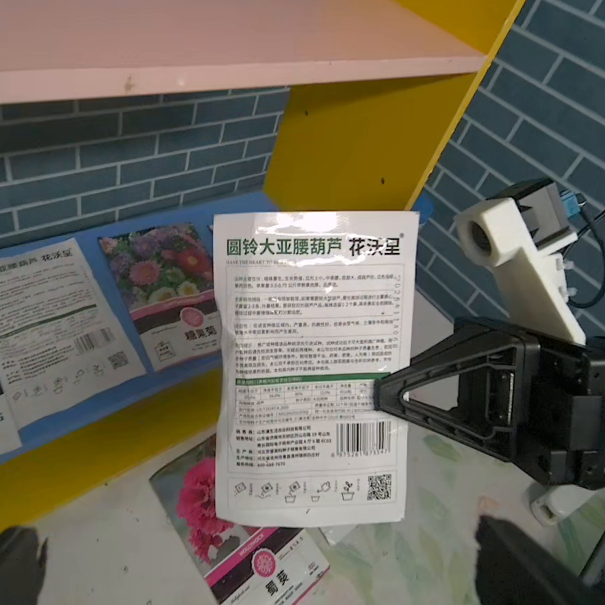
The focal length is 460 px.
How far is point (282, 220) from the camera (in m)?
0.245
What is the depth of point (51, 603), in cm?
39.9
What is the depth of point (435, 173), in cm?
77.0
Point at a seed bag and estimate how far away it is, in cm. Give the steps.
Pixel: (313, 362)
Opposite edges: (223, 369), (399, 369)
Size in pixels = 399 - 223 = 176 px
Physical size ≈ 10.0 cm
Distance from the camera = focal length × physical size / size in pixels = 460 × 10.0 / 176 = 26.1 cm
